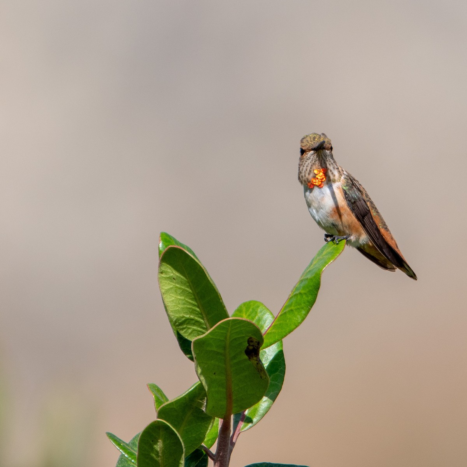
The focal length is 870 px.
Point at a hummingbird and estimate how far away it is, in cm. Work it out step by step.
Position in the image: (344, 206)
Edges: (301, 140), (413, 278)
Size in pixels = sqrt((413 - 301)^2 + (278 - 140)^2) = 178 px
Physical size: about 6.7 cm
Distance = focal length * physical size / size in pixels = 870 * 6.7 / 178 = 32.7 cm
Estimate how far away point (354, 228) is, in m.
0.331
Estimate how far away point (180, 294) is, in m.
0.172
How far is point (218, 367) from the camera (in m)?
0.170
